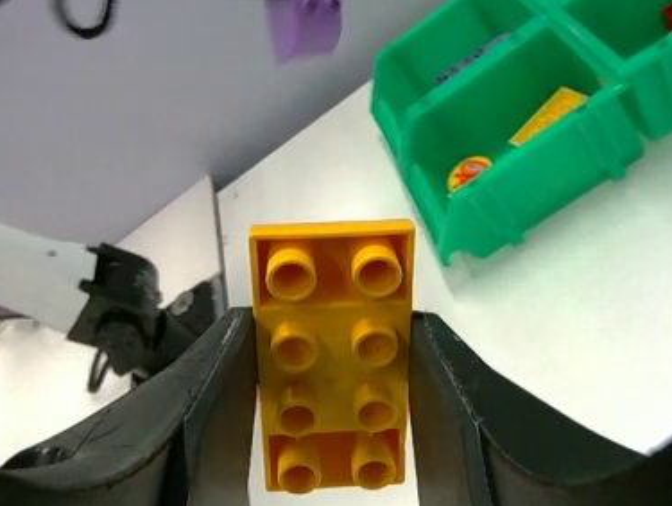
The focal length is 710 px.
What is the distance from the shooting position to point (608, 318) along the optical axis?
46.6 centimetres

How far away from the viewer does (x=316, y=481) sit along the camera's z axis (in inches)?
5.93

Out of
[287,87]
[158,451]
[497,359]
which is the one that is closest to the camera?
[158,451]

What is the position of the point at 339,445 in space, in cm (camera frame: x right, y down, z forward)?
(0.1, 4.1, 15.2)

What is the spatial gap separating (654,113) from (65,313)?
0.48m

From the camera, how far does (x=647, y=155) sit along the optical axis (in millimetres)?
520

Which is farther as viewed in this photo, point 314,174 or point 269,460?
point 314,174

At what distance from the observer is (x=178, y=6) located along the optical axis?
0.75 m

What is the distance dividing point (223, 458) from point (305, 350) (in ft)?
0.13

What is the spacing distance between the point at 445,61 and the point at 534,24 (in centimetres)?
13.6

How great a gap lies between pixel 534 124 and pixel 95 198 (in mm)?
560

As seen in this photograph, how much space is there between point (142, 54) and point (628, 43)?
501mm

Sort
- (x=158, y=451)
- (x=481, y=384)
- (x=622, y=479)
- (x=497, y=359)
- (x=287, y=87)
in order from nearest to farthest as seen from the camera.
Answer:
(x=622, y=479) → (x=158, y=451) → (x=481, y=384) → (x=497, y=359) → (x=287, y=87)

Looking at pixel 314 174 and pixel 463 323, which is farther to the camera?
pixel 314 174

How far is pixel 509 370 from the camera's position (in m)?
0.49

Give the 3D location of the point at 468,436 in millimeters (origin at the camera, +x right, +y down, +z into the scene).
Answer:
(15, 21, 81)

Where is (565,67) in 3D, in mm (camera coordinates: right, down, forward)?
(186, -151, 568)

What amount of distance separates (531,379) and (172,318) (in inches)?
13.45

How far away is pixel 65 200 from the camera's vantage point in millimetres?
880

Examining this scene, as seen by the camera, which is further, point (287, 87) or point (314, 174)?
point (287, 87)

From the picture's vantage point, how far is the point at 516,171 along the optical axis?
1.625 ft

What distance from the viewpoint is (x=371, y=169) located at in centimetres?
71.1

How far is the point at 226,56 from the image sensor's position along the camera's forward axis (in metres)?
0.80
